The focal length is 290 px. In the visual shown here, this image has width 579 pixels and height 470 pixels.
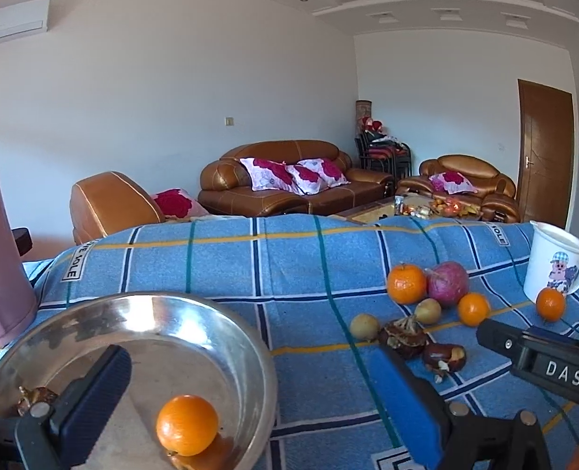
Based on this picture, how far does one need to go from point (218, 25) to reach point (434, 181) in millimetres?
2908

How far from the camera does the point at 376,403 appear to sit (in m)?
0.175

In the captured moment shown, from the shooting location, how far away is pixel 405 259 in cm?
33.8

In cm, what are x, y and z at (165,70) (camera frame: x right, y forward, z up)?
(-103.7, 210.2, 151.5)

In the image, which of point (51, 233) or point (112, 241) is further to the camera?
point (51, 233)

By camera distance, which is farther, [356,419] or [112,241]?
[112,241]

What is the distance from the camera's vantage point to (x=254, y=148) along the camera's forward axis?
107.70 inches

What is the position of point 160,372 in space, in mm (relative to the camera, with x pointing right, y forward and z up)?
(-103, 198, -111)

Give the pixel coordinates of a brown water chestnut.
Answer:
[31,399]

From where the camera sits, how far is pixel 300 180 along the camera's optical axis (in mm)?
2553

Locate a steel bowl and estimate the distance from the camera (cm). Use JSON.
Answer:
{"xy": [115, 301], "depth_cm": 23.5}

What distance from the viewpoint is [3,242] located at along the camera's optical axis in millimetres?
207

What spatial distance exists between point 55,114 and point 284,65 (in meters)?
2.543

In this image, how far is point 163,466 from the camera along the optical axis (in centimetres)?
11.9

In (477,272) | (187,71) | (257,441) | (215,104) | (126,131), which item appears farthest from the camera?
(215,104)

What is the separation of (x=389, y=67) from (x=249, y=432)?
15.741ft

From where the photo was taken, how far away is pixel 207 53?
235.1 cm

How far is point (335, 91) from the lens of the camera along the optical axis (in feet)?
12.494

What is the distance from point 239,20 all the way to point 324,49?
1.459 meters
